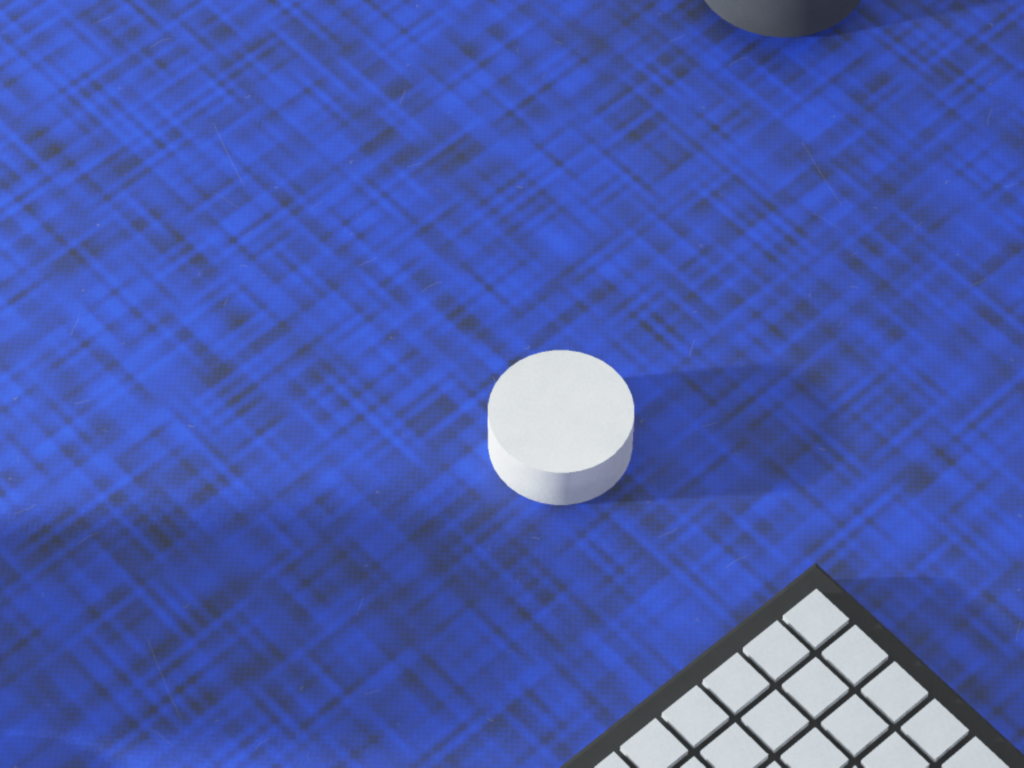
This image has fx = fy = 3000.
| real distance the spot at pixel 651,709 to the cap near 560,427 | 11 centimetres |
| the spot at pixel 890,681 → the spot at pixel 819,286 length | 18 centimetres |
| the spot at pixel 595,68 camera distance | 119 centimetres |
